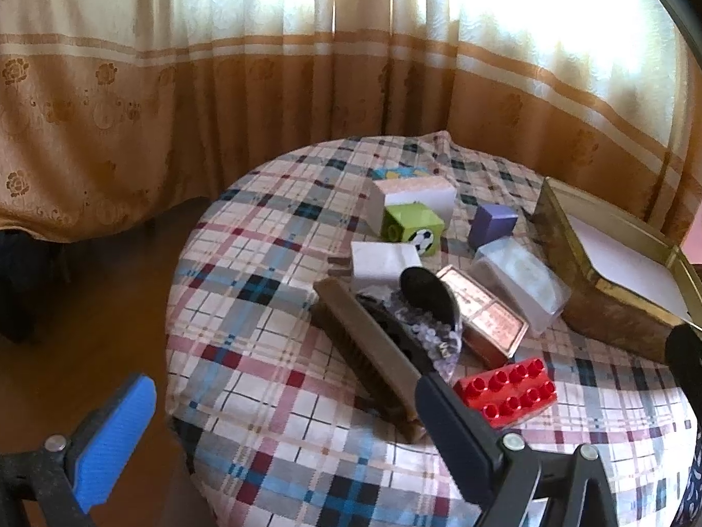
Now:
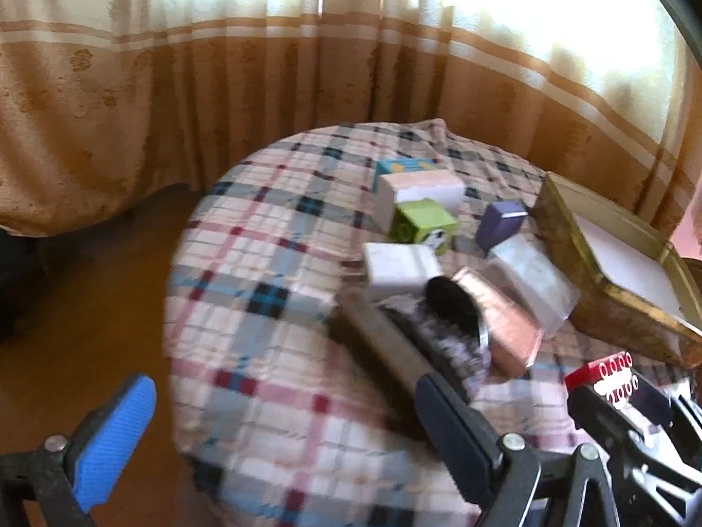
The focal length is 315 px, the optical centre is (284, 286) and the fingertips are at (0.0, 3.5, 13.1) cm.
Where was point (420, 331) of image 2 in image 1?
[393, 318]
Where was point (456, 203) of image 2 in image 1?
[446, 207]
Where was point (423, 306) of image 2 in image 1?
[398, 295]
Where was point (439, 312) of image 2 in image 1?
[412, 300]
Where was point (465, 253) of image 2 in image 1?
[456, 254]
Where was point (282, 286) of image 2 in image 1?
[272, 278]
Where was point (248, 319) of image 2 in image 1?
[239, 304]
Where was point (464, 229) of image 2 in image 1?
[457, 232]
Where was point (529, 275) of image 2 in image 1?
[517, 273]
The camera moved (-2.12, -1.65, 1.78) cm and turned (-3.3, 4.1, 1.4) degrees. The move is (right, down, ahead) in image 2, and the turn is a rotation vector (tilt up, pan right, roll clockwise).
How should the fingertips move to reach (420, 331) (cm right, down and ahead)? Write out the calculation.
Same point in image 1: (393, 318)
Lens distortion: too large to triangulate
Depth by eye ~ 14.3 cm
Right of the camera ~ 6.7 cm
Down from the camera ~ 2.2 cm
Offset = (right, down, depth) - fingertips = (6.7, 2.2, 14.3) - (0.0, 3.5, 13.1) = (6.7, -1.3, 1.2) cm
Between the fingers? no
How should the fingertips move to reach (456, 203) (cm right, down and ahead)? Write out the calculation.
Same point in image 1: (446, 207)
Lens distortion: too large to triangulate
Depth by eye ~ 22.9 cm
Right of the camera ~ 14.5 cm
Down from the camera ~ -7.0 cm
Offset = (right, down, depth) - fingertips = (14.5, -7.0, 22.9) - (0.0, 3.5, 13.1) = (14.5, -10.5, 9.8) cm
Between the fingers? no
